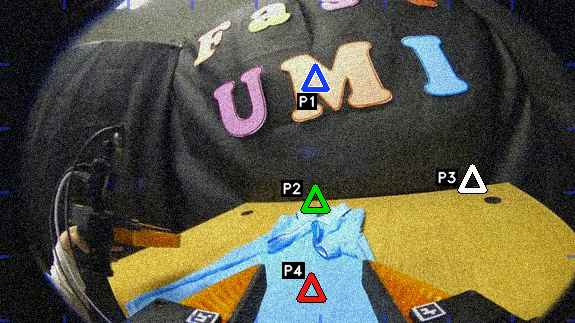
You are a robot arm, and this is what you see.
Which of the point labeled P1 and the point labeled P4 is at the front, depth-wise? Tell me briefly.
The point labeled P4 is nearer the lens.
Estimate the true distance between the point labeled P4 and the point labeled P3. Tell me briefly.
Estimated: 0.635 meters.
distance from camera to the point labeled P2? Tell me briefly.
I'd say 0.736 meters.
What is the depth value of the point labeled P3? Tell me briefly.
Depth: 0.432 meters.
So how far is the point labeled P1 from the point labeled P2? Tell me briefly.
Estimated: 0.517 meters.
